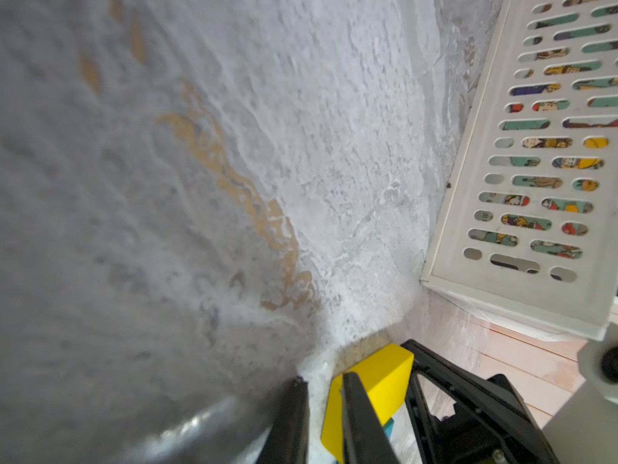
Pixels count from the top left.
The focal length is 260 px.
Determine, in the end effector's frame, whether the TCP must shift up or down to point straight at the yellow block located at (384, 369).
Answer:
down
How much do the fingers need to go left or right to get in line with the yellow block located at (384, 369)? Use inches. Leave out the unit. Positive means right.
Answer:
1.2
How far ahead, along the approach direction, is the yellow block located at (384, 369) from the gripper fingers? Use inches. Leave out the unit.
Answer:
1.0
